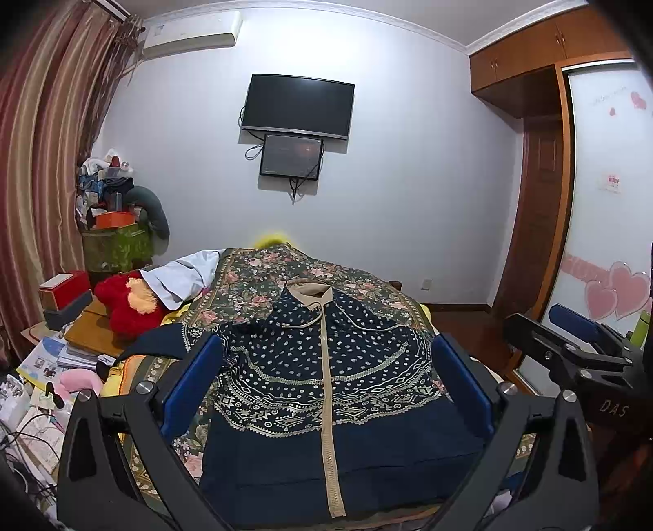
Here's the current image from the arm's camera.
Seen from the camera, which is farther off, the point at 367,100 or the point at 470,242?

The point at 470,242

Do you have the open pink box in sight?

Nope

At what distance from the camera does the red plush toy appear? A rough figure will do.

Around 0.55 metres

i need the depth for the TV located at 296,106
A rough figure will do.

Around 1.47 metres

